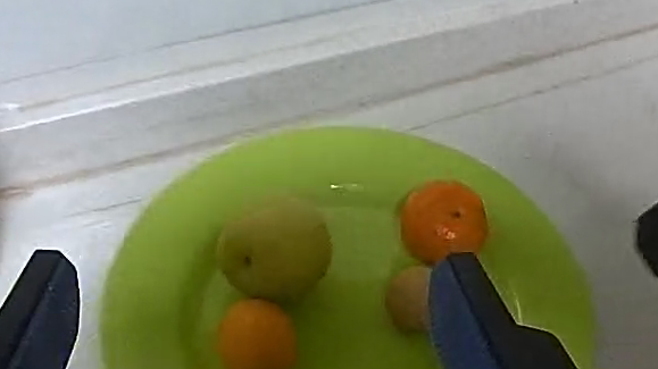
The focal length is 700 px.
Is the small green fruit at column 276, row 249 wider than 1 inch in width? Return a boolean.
true
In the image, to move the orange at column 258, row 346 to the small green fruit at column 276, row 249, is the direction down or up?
up
